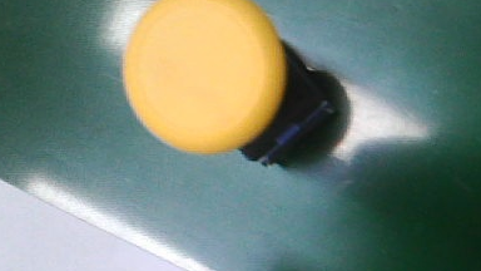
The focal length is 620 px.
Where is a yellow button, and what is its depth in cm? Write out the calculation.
Location: (206, 54)
Edges: (123, 69), (284, 69)
Apparent size = 284 − 123 = 161 px
True size ≈ 3.7 cm
Depth = focal length × true size / apparent size = 620 × 3.7 / 161 = 14.2 cm
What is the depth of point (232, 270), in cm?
21.7
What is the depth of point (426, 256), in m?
0.209
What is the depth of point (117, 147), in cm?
22.1
